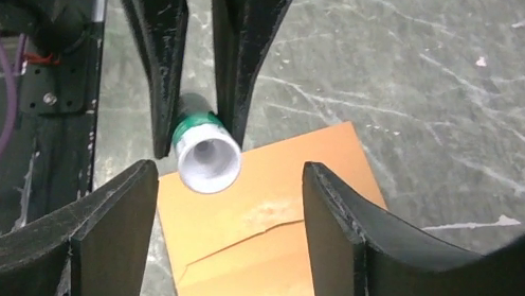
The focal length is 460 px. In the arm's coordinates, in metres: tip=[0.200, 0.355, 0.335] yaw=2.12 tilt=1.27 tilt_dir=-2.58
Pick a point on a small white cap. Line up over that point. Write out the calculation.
Small white cap: pixel (210, 154)
Spot straight below the gripper: (229, 173)
Offset right in the image: about -0.005 m
Offset up in the image: about 0.003 m
Image right, in the arm's axes = (cos(yaw), sin(yaw)) = (cos(2.12), sin(2.12)) = (-0.522, 0.853)
Image up, in the arm's axes = (-sin(yaw), cos(yaw)) = (-0.853, -0.522)
Move = offset right * image right + offset up * image up = -0.005 * (-0.522, 0.853) + 0.003 * (-0.853, -0.522) = (0.000, -0.006) m
New position = tip + move = (0.200, 0.355) + (0.000, -0.006) = (0.200, 0.349) m
Length of the move = sqrt(0.000^2 + (-0.006)^2) = 0.006 m
Lined up before moving (within 0.02 m)? 0.006 < 0.02, so yes
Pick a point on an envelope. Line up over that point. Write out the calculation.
Envelope: pixel (234, 229)
Spot straight below the gripper: (229, 173)
Offset right in the image: about -0.012 m
Offset up in the image: about 0.033 m, ignoring height (the point only appears below the landing spot because of the viewpoint)
Image right, in the arm's axes = (cos(yaw), sin(yaw)) = (cos(2.12), sin(2.12)) = (-0.522, 0.853)
Image up, in the arm's axes = (-sin(yaw), cos(yaw)) = (-0.853, -0.522)
Move = offset right * image right + offset up * image up = -0.012 * (-0.522, 0.853) + 0.033 * (-0.853, -0.522) = (-0.022, -0.027) m
New position = tip + move = (0.200, 0.355) + (-0.022, -0.027) = (0.178, 0.328) m
Length of the move = sqrt((-0.022)^2 + (-0.027)^2) = 0.035 m
Lined up before moving (within 0.02 m)? 0.035 >= 0.02, so no
